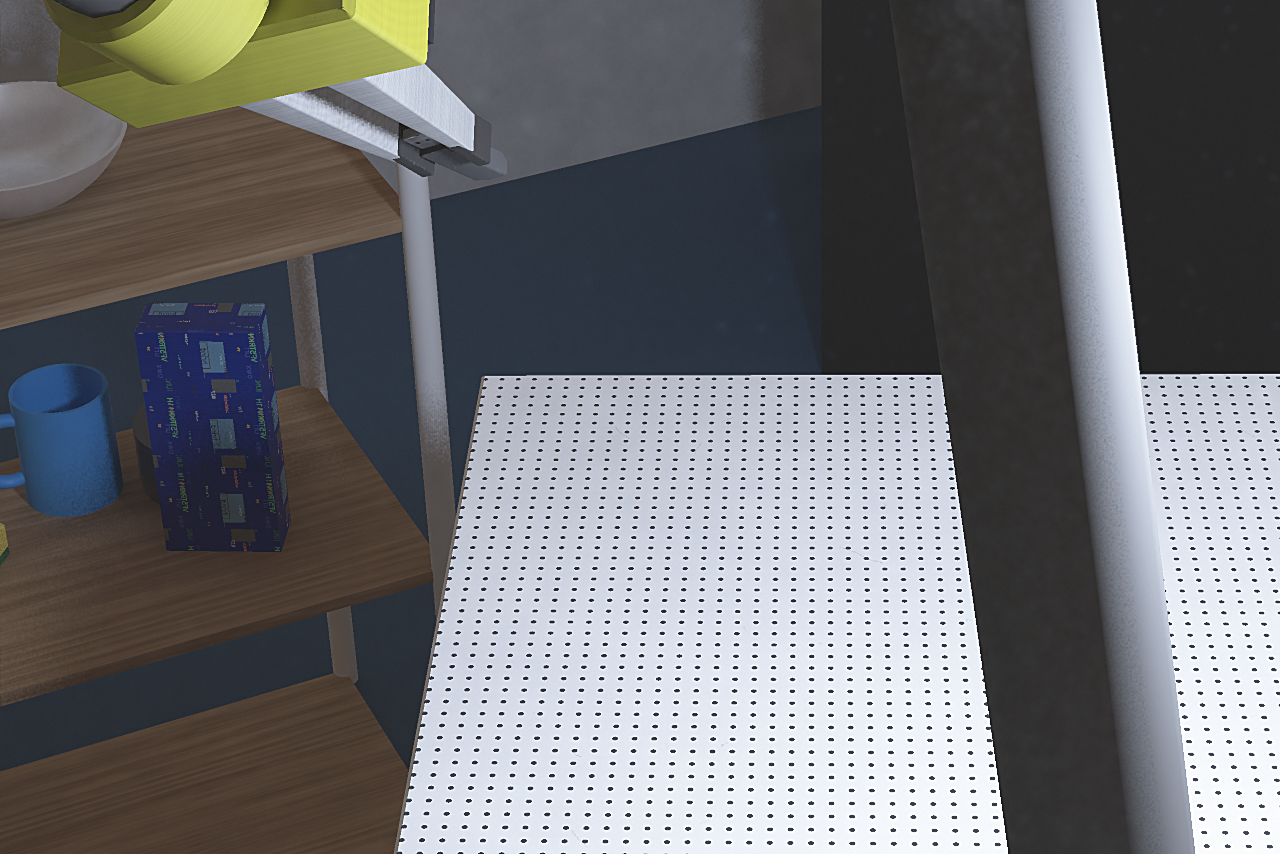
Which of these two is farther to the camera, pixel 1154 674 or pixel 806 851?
pixel 806 851

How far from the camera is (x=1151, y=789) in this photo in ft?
2.857

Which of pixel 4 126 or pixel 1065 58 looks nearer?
pixel 1065 58

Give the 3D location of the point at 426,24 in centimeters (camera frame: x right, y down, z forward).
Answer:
(-7.8, -14.6, 106.5)

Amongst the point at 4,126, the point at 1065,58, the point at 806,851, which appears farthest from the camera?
the point at 4,126

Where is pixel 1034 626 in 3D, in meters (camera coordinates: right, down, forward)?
(0.115, 0.058, 0.853)

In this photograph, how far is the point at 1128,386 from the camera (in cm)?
83.9

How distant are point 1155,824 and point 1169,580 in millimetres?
524

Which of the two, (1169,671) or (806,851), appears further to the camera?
(806,851)

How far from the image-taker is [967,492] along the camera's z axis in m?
0.855

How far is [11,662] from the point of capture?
77.54 inches

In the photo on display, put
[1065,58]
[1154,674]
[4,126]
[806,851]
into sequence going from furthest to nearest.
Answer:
1. [4,126]
2. [806,851]
3. [1154,674]
4. [1065,58]

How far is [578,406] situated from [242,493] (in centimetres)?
56.5

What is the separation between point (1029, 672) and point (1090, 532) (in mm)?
48

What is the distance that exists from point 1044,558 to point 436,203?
2311 millimetres

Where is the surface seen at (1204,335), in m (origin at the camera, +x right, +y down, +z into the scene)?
(0.528, -0.086, 2.744)

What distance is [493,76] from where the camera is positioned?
308.1cm

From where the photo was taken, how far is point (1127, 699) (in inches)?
33.84

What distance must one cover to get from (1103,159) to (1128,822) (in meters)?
0.200

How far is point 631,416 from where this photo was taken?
1.526 m

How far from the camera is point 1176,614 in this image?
136.4 cm

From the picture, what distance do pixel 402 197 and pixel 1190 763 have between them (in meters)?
0.781

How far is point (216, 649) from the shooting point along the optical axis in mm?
2457
